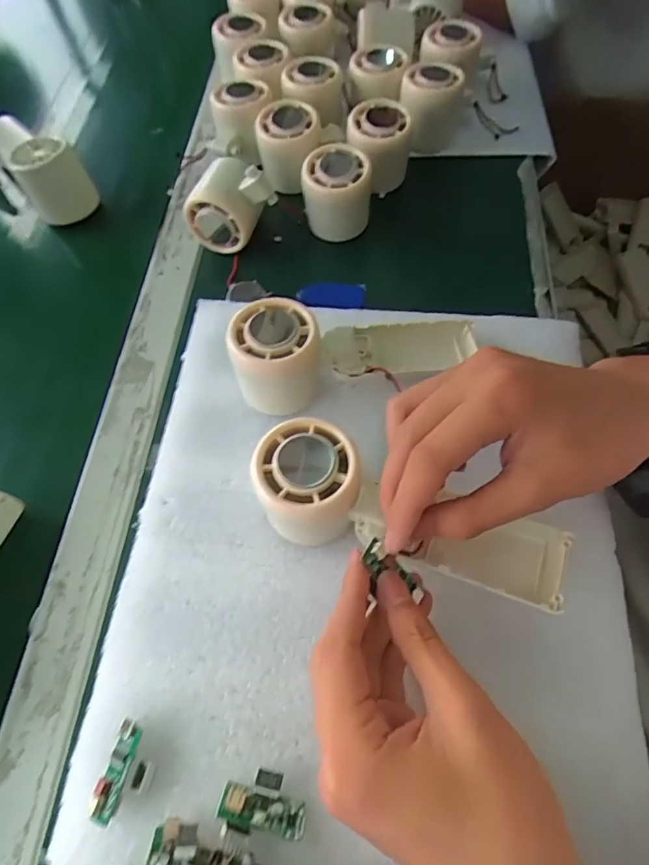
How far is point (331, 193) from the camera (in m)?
0.384
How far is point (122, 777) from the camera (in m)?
0.221
